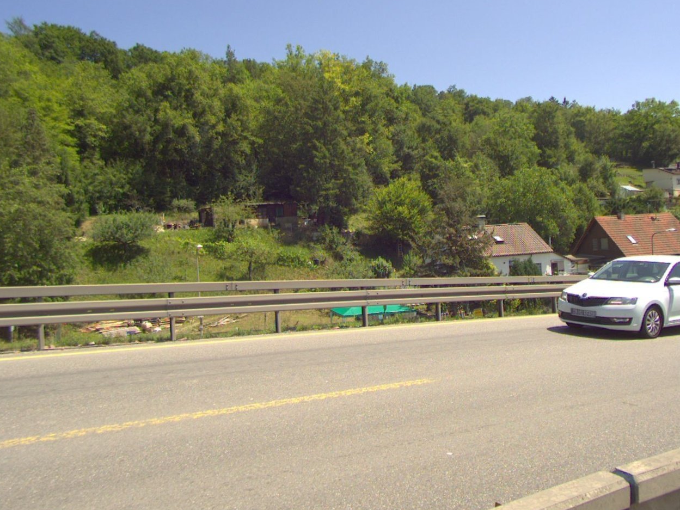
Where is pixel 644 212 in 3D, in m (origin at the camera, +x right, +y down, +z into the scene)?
(35.39, -4.79, 62.84)

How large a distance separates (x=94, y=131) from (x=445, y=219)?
1801 inches

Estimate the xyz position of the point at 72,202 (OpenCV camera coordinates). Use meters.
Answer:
(-22.97, -4.31, 45.42)

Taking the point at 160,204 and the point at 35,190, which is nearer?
the point at 35,190

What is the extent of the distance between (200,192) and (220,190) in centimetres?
277

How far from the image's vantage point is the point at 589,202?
6902cm

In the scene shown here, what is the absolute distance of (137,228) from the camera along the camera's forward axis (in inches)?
1950

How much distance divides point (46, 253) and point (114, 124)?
3050 cm

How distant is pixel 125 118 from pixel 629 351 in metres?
63.8

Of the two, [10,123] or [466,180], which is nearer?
[10,123]

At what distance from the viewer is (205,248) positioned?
54.5m

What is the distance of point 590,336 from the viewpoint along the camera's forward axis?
9.42 metres

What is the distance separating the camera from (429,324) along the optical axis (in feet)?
34.0

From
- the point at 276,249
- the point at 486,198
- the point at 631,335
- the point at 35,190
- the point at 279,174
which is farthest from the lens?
the point at 279,174

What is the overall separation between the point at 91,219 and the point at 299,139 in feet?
80.6

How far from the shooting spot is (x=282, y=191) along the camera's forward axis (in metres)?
75.9

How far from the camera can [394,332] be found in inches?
374

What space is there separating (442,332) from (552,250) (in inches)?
1972

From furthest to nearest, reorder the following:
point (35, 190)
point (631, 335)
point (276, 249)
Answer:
point (276, 249) → point (35, 190) → point (631, 335)

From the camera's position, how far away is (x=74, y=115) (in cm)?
6212

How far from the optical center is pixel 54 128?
5019 cm

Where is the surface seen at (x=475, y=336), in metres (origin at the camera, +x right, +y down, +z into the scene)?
(2.27, 1.31, 9.10)

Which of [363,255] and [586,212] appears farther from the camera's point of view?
[586,212]
